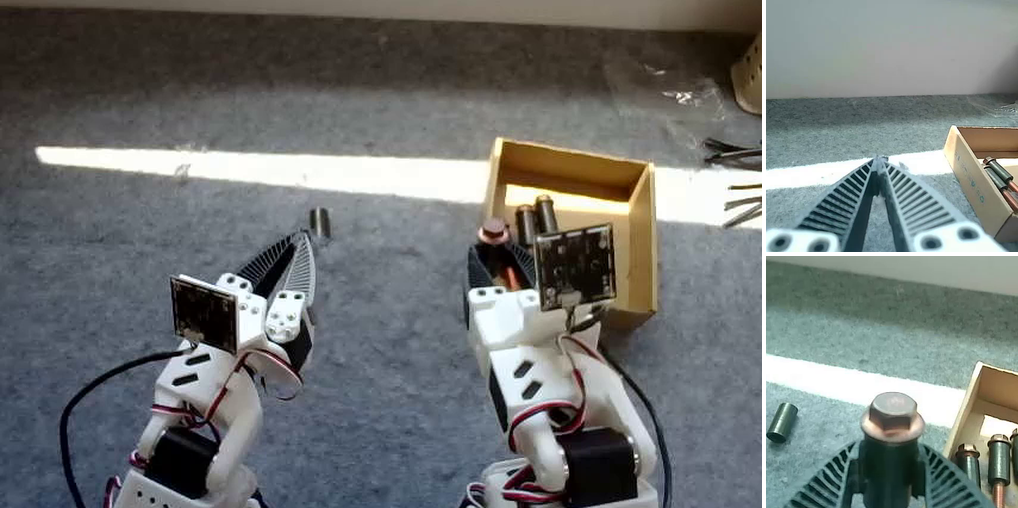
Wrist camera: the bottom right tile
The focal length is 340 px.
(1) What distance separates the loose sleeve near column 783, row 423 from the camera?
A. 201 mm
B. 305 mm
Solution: B
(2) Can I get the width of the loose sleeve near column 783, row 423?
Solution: 18 mm
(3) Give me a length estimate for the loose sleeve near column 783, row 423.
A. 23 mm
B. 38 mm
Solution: B
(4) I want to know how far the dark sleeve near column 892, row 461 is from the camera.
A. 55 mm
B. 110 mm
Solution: B
